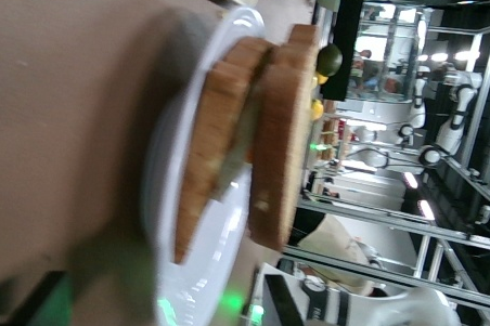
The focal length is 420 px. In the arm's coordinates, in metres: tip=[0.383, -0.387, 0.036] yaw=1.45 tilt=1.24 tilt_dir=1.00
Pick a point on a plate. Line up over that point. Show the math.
Plate: pixel (190, 288)
Where the gripper would land: (70, 274)
Error right in the picture ~ 0.078 m
Error up in the picture ~ -0.083 m
Picture right, in the arm's axes = (cos(yaw), sin(yaw)) = (cos(1.45), sin(1.45)) = (0.121, 0.993)
Picture up, in the arm's axes = (-sin(yaw), cos(yaw)) = (-0.993, 0.121)
Move = error right * picture right + error up * picture up = 0.078 * (0.121, 0.993) + (-0.083) * (-0.993, 0.121) = (0.092, 0.067) m
Goal = tip + move = (0.383, -0.387) + (0.092, 0.067) = (0.475, -0.320) m
Distance to move = sqrt(0.092**2 + 0.067**2) = 0.114 m
Lined up before moving (within 0.02 m)? 0.114 >= 0.02, so no
